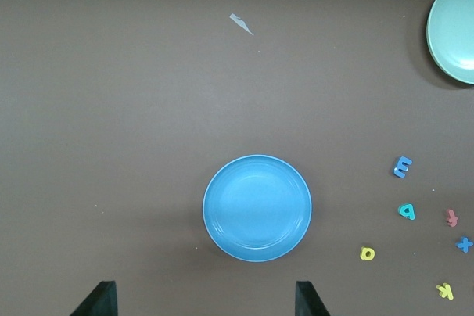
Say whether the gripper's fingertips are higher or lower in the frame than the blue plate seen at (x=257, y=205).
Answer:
lower
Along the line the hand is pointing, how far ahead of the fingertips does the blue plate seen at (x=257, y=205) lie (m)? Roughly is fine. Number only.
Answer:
0.40
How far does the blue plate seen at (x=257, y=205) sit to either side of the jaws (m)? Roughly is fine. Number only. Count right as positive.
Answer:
+0.07
